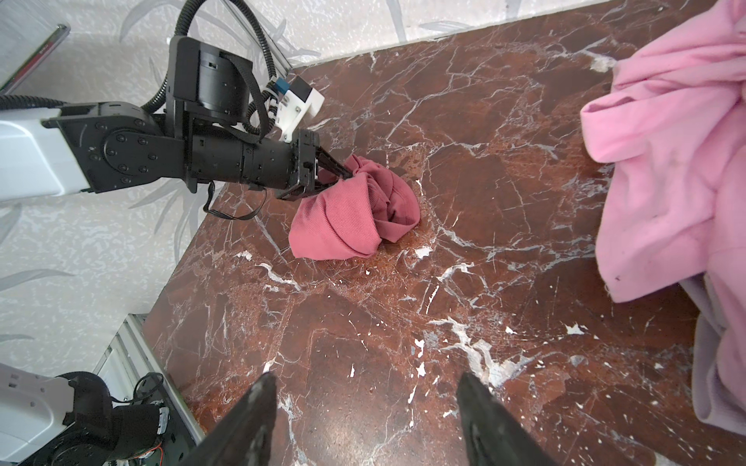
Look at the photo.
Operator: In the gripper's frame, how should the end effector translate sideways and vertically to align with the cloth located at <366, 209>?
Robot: 0.7 centimetres to the right and 2.6 centimetres down
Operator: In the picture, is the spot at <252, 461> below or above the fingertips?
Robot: below
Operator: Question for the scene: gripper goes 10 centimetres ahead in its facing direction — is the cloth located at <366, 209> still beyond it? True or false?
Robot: true
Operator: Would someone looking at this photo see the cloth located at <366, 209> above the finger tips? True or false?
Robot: true
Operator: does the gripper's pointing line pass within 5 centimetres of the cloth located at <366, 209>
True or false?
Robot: true
